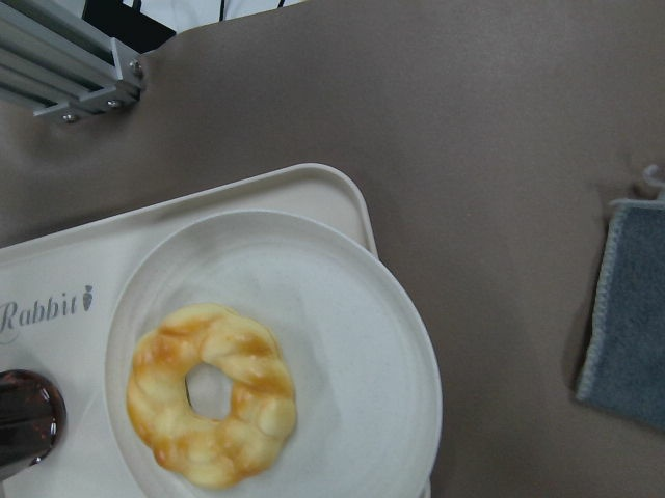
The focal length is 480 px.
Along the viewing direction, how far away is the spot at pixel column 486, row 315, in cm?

26.3 centimetres

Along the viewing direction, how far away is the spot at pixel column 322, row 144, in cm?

28.3 centimetres

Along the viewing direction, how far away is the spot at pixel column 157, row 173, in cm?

30.5 centimetres

